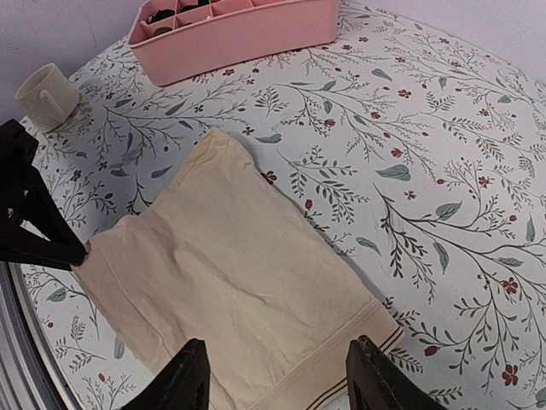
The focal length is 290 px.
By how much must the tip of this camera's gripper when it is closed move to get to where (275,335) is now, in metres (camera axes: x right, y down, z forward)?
(0.000, 0.044, 0.104)

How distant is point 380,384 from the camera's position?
61 millimetres

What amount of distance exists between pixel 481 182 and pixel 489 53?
302mm

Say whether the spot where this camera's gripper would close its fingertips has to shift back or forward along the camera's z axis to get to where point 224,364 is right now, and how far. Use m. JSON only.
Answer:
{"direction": "forward", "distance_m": 0.096}

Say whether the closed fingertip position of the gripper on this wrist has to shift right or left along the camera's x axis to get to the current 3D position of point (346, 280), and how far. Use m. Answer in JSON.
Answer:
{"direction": "right", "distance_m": 0.053}

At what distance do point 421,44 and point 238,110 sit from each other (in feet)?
1.02

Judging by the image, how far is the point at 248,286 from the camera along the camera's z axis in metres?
0.22

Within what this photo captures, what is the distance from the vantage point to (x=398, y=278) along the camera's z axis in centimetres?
20.6

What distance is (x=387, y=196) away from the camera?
24.5 centimetres

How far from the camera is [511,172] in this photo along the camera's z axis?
0.24m

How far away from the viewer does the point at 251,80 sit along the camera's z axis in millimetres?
356

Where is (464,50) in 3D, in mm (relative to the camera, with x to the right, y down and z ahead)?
(308, -246, 356)

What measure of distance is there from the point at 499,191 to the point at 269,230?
9.09 inches

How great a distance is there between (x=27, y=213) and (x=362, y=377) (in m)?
0.24

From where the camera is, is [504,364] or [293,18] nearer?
[504,364]

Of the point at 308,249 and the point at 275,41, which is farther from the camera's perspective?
the point at 275,41

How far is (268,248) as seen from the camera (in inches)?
9.22

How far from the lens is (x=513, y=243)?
0.661 ft

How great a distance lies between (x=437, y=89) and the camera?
311 millimetres

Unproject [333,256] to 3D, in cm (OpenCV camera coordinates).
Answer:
(4.6, 4.2, 22.1)

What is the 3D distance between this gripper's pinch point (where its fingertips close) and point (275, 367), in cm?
11.3

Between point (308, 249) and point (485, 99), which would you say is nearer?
point (308, 249)

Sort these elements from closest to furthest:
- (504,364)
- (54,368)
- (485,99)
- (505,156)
(504,364) < (54,368) < (505,156) < (485,99)

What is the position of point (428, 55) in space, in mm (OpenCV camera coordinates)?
(230, -220, 354)

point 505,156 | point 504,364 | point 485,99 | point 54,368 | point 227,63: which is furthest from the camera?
point 227,63

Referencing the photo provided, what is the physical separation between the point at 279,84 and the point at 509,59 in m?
0.40

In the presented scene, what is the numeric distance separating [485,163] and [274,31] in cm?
30.8
